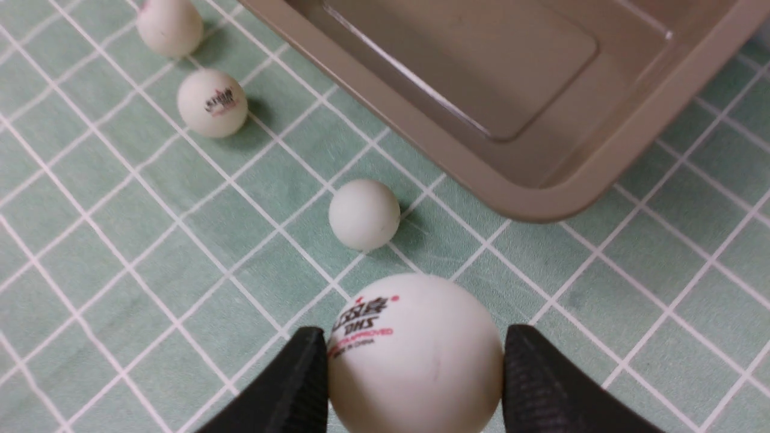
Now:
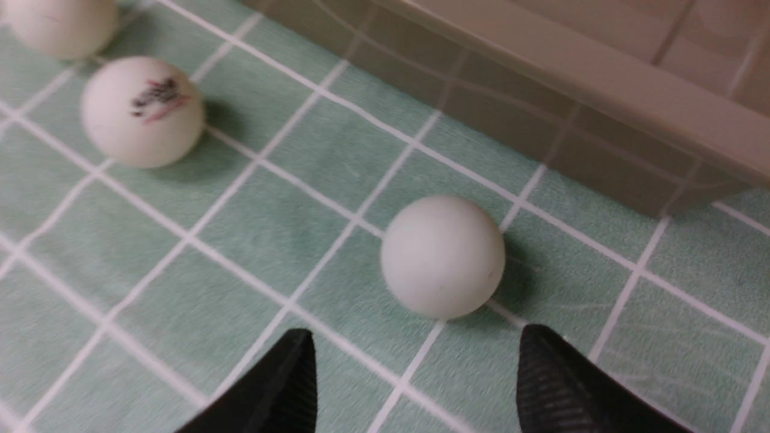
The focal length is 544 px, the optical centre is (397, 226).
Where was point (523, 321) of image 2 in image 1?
[410, 261]
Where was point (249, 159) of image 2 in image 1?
[272, 138]
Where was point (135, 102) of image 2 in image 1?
[207, 102]
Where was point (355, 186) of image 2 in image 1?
[332, 165]
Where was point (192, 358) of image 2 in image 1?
[221, 249]
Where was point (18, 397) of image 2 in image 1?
[128, 252]
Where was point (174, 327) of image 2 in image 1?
[214, 231]
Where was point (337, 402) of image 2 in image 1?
[294, 286]
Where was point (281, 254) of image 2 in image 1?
[280, 199]
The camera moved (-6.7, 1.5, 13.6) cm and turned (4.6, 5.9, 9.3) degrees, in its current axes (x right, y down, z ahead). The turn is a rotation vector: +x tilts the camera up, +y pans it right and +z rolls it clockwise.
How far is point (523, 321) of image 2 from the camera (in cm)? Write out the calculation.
Match in image 1: (410, 261)
Lens distortion: small
Corrected for the turn = (410, 261) rotated by (-4.6, -5.9, -9.3) degrees = (363, 307)
Parallax in x = 363 − 523 = -160 px
Pixels from centre = 363 − 397 = -34 px
Depth = (focal length × move right − pixels from centre × move ahead) ÷ parallax = (544 × (-6.7) − (-34) × 13.6) ÷ (-160) = (-3644.8 − (-462.4)) ÷ (-160) = -3182.4 ÷ (-160) = 19.9 cm
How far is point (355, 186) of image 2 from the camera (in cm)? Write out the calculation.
Match in image 1: (332, 165)
Lens distortion: small
Corrected for the turn = (332, 165) rotated by (-4.6, -5.9, -9.3) degrees = (269, 224)
Parallax in x = 269 − 355 = -86 px
Pixels from centre = 269 − 397 = -128 px
Depth = (focal length × move right − pixels from centre × move ahead) ÷ parallax = (544 × (-6.7) − (-128) × 13.6) ÷ (-86) = (-3644.8 − (-1740.8)) ÷ (-86) = -1904 ÷ (-86) = 22.1 cm
